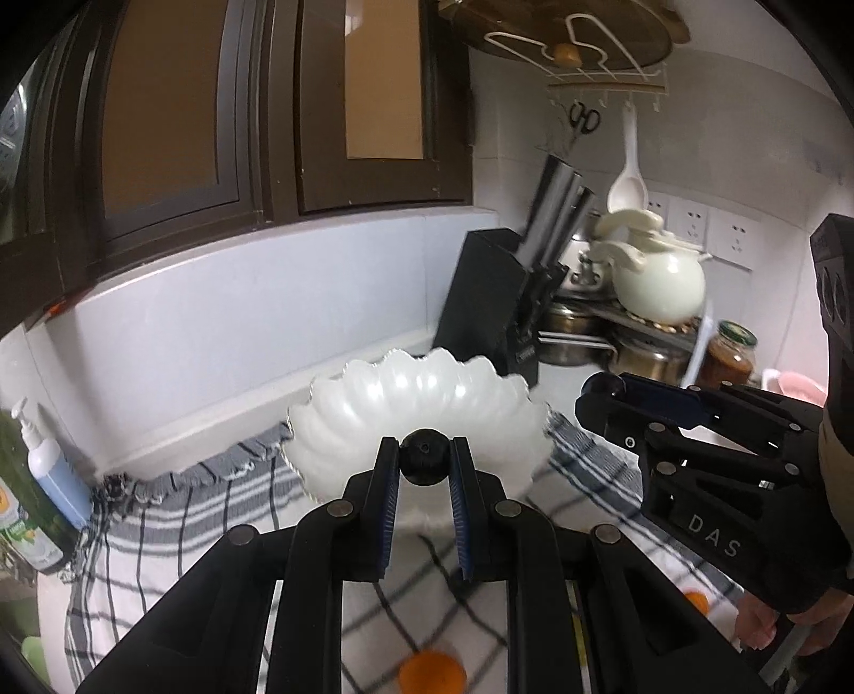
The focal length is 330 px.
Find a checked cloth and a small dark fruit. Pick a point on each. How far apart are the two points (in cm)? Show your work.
Checked cloth: pixel (176, 512), depth: about 27.1 cm
Small dark fruit: pixel (425, 457), depth: about 11.6 cm
Gap across the image: about 31.9 cm
Depth gap = 27.1 - 11.6 = 15.5 cm
Distance = sqrt(gap across the image^2 + depth gap^2) = sqrt(31.9^2 + 15.5^2) = 35.5 cm
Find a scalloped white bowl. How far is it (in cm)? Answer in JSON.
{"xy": [417, 395], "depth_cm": 44.1}
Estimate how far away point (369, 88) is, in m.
0.39
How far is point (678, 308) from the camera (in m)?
0.35
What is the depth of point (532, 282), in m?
0.36
